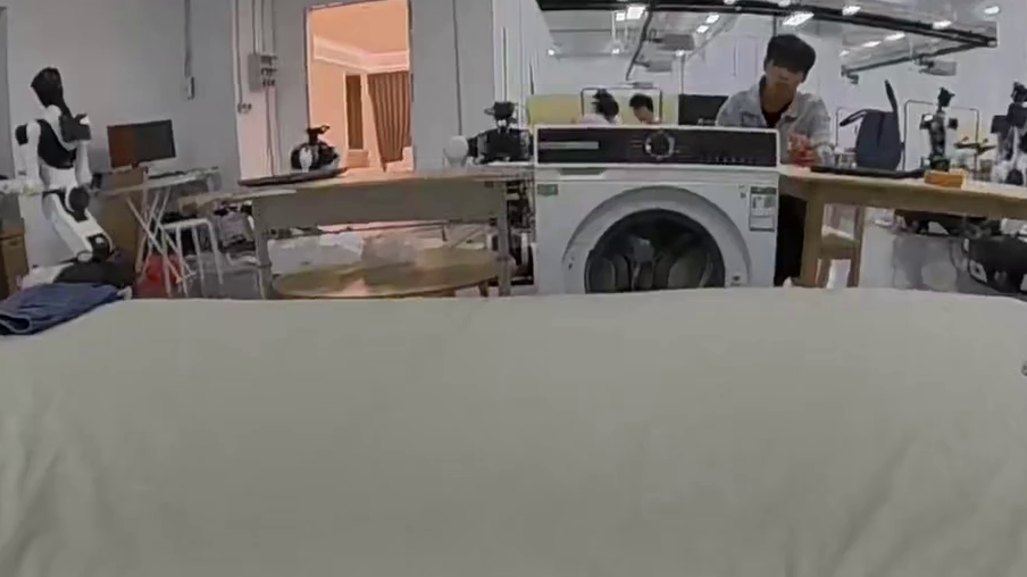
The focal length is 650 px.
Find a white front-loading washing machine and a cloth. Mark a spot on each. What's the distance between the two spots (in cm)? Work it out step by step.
White front-loading washing machine: pixel (637, 208), depth ≈ 147.8 cm
Cloth: pixel (32, 311), depth ≈ 87.0 cm
Offset in the image plane ≈ 112.7 cm
Depth offset = 147.8 − 87.0 = 60.8 cm
Total distance = √(offset in the image plane² + depth offset²) = √(112.7² + 60.8²) = 128.1 cm
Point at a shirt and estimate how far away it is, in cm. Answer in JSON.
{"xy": [804, 117], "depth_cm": 229.7}
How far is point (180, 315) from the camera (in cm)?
96.3
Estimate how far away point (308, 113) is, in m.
5.954
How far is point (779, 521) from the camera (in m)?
0.418
